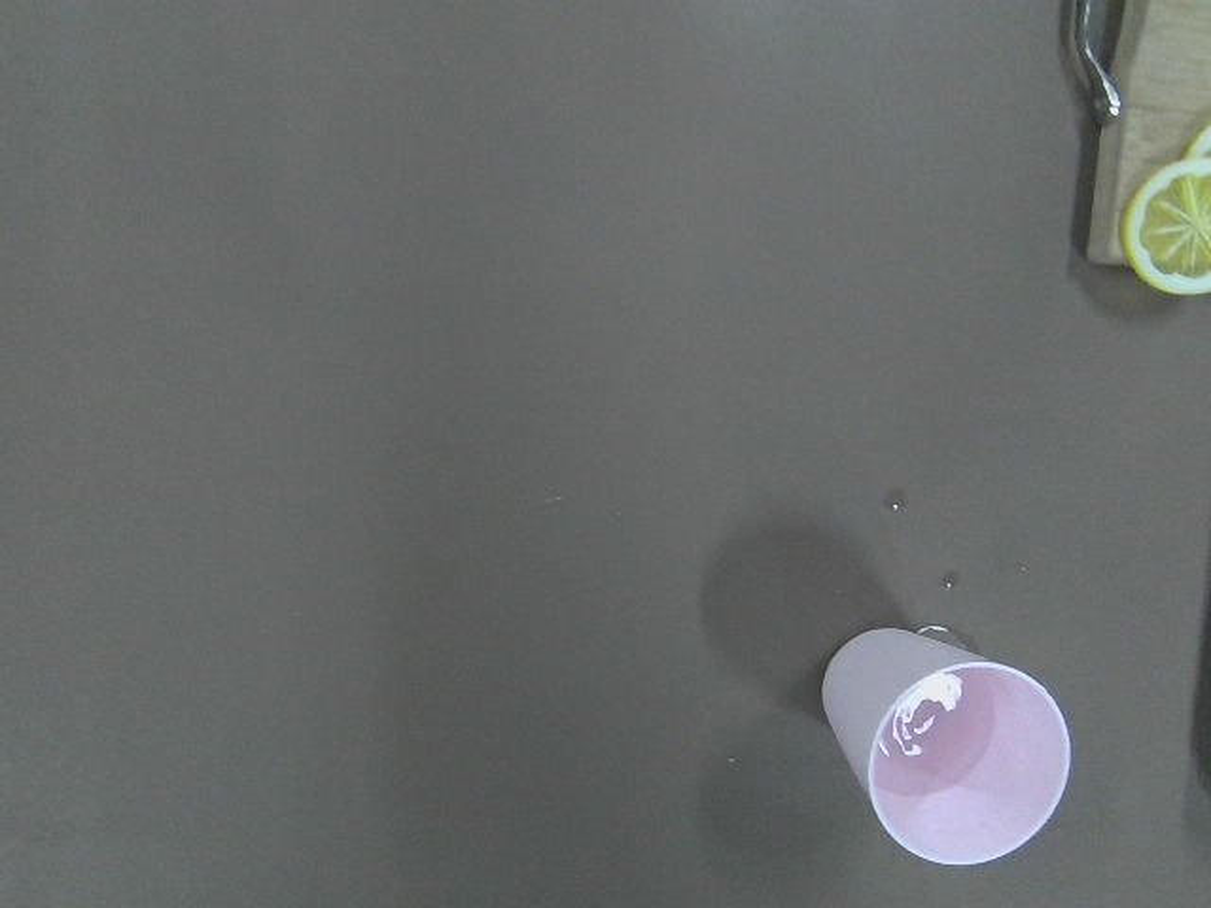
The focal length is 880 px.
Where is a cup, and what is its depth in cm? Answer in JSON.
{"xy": [952, 738], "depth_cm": 38.1}
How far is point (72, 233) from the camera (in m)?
0.354
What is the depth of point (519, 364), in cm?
37.4
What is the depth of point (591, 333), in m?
0.376
